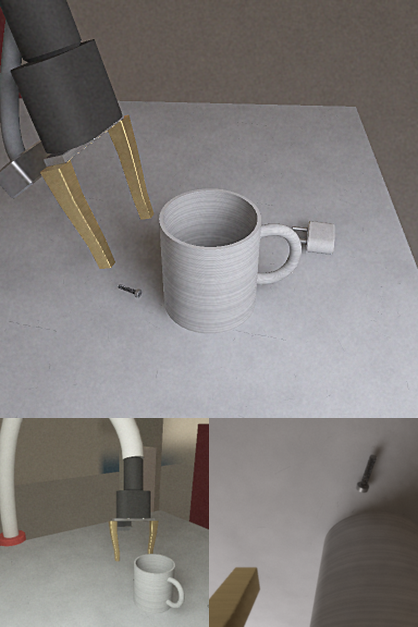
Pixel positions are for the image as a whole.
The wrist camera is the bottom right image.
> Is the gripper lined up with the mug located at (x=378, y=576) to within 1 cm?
Nope
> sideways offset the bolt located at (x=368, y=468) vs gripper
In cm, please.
1.4 cm right
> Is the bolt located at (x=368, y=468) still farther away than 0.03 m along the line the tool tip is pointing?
Yep
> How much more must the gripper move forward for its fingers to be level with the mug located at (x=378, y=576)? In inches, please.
~0.9 in
